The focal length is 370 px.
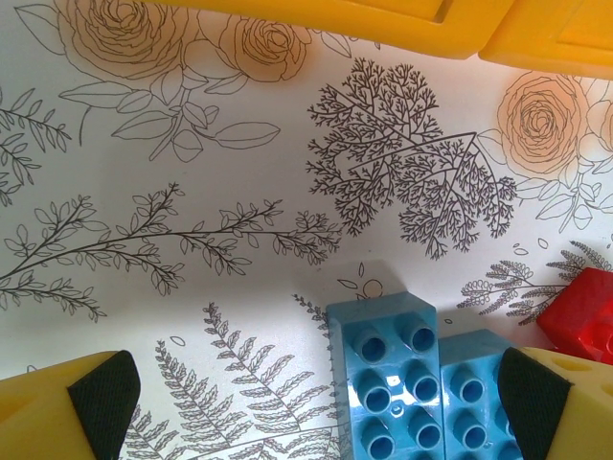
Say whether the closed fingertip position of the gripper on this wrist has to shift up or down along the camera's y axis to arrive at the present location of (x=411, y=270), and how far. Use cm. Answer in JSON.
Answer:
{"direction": "up", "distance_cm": 2.0}

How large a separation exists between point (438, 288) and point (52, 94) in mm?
141

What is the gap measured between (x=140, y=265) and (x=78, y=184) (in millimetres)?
30

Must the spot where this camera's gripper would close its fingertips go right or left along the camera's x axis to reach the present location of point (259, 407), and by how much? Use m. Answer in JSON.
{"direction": "left", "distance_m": 0.019}

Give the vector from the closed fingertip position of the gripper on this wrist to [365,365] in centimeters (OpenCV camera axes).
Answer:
(1.5, 0.7, 2.1)

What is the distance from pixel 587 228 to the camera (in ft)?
0.490

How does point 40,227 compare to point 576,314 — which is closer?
point 40,227

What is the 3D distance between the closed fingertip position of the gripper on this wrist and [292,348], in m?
0.037

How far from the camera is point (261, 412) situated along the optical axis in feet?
0.424

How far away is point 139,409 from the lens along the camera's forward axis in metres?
0.121

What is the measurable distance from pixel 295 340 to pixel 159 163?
73 millimetres

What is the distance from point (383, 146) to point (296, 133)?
0.031 metres

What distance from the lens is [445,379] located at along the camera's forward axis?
121 millimetres

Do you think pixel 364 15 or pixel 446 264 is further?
pixel 446 264

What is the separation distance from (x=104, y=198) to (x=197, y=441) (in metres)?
0.086

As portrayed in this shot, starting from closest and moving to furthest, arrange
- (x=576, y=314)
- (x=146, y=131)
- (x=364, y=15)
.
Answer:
(x=364, y=15)
(x=146, y=131)
(x=576, y=314)

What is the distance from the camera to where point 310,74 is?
0.121m

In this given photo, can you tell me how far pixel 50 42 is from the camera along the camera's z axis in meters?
0.106

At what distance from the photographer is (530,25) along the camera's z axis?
9.5 centimetres

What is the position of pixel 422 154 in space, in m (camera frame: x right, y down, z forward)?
(0.040, -0.027, 0.132)

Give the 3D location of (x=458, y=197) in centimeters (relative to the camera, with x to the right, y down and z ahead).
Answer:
(5.4, -1.2, 13.7)

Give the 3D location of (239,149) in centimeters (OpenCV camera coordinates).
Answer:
(-2.2, -2.6, 11.9)

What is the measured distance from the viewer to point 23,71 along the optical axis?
0.345 feet

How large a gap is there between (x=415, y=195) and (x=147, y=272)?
0.094 meters

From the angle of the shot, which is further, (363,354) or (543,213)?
(543,213)

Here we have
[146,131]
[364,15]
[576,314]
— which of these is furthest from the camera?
[576,314]

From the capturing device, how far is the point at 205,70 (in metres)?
0.115
